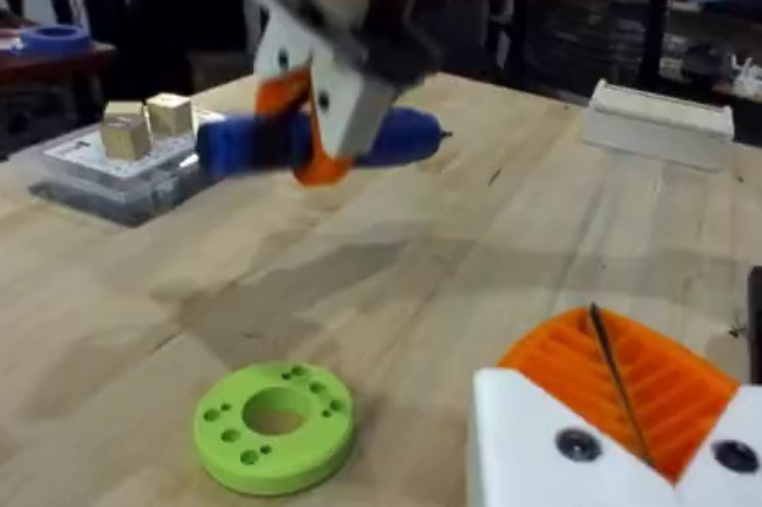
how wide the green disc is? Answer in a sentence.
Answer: The green disc measures 0.083 m across.
